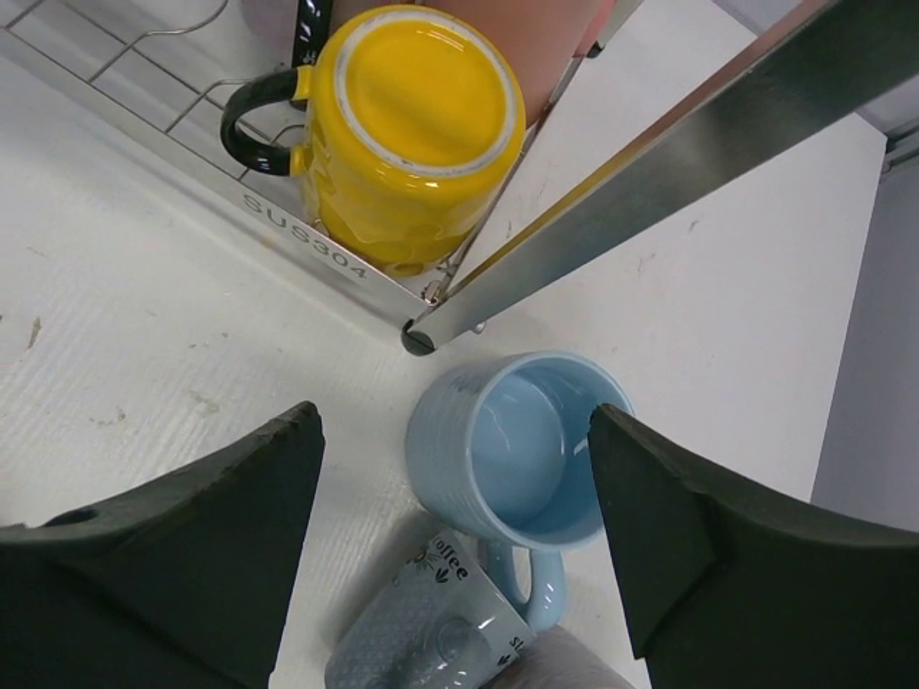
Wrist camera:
Advance the TCP 0.2 meters along its approach direction: would it remain short of the light blue cup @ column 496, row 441? Write 1 for yes and 0 for no.

0

Which way is the light blue cup, left or right of the gripper jaws?

Right

Where along the depth axis is the dish rack @ column 148, row 75, counting from the camera in metres?

Approximately 0.305 meters

